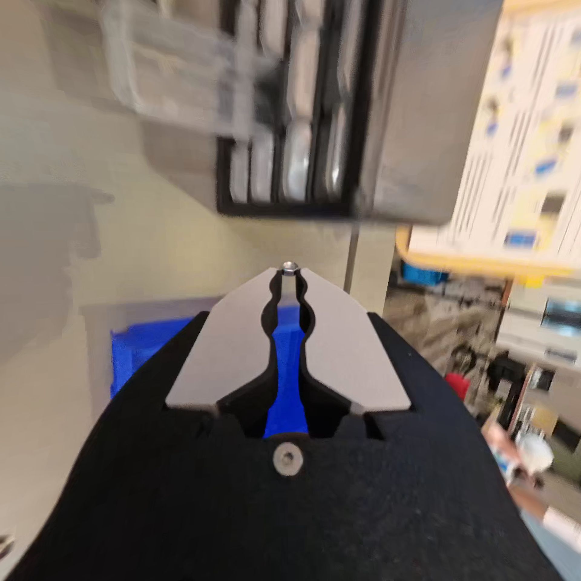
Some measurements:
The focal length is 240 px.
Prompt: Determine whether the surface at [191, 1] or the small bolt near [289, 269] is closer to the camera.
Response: the small bolt near [289, 269]

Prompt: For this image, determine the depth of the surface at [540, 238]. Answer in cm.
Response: 32.1 cm

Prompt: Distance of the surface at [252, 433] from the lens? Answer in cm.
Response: 34.0 cm

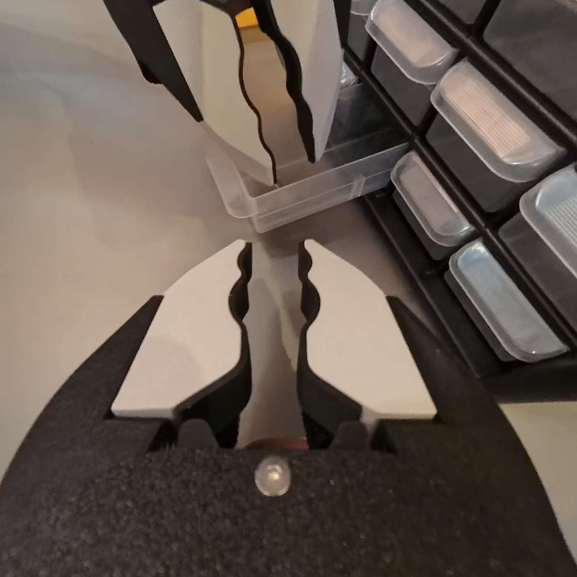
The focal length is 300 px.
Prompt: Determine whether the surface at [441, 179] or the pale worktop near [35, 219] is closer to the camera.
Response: the surface at [441, 179]

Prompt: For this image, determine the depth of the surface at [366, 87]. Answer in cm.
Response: 17.5 cm

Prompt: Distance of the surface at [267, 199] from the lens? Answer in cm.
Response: 15.4 cm

